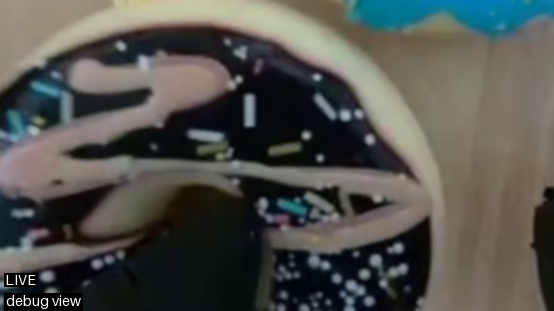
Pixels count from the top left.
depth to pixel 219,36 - 9.1 centimetres
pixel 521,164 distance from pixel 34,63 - 8.6 centimetres
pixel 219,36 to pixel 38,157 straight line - 3.3 centimetres
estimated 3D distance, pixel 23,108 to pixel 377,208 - 5.6 centimetres
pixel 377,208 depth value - 9.1 centimetres
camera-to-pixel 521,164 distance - 11.3 centimetres
